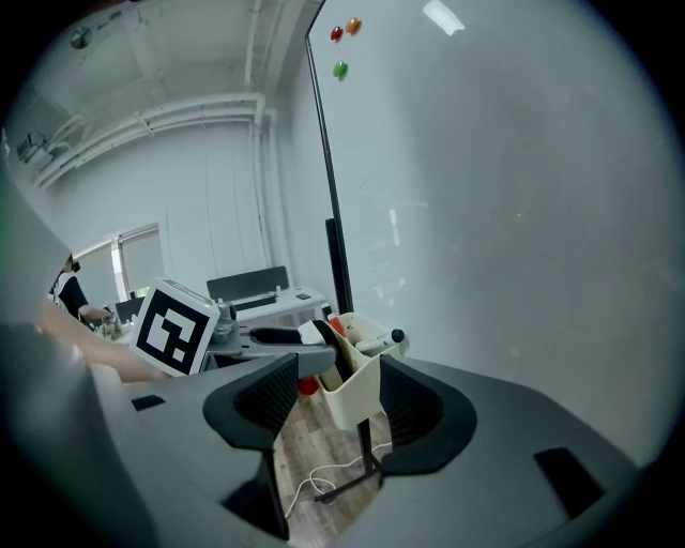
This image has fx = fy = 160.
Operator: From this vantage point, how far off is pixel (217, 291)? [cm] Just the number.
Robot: 137.6
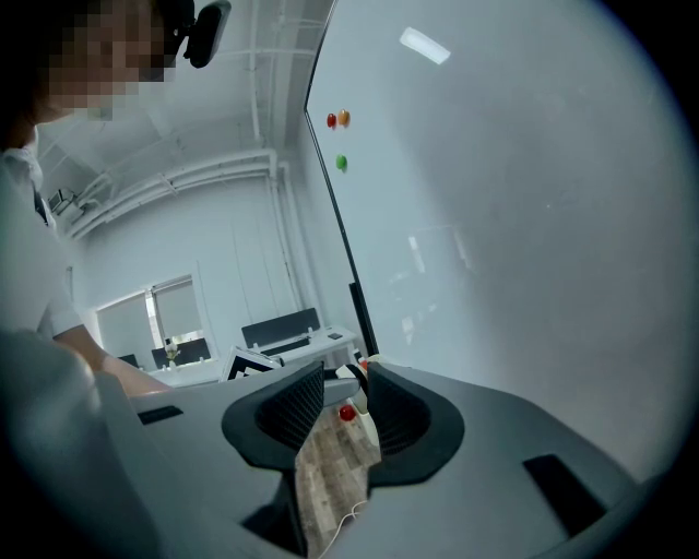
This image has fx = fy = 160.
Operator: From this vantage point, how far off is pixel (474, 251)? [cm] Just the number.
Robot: 11.7
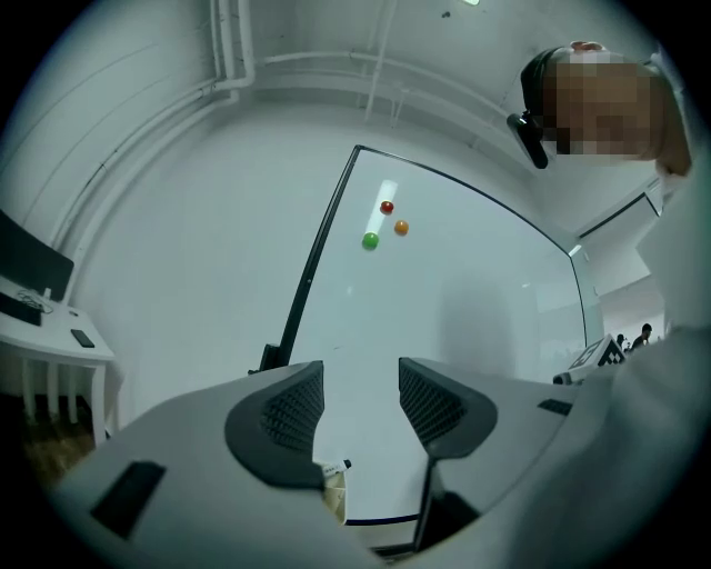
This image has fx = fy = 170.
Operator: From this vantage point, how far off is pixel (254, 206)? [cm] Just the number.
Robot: 31.9
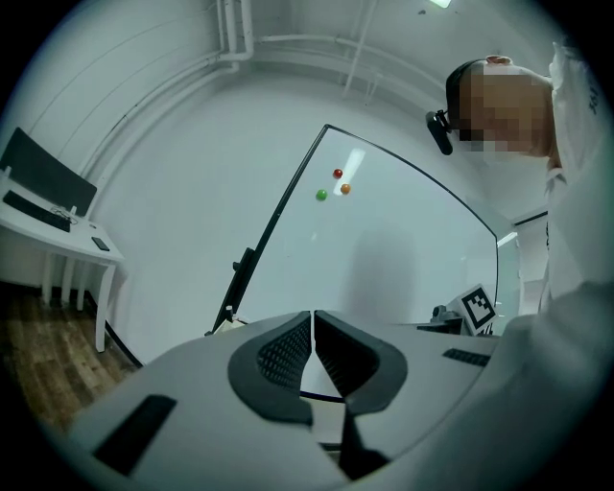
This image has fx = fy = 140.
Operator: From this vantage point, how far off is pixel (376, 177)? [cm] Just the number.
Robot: 45.7
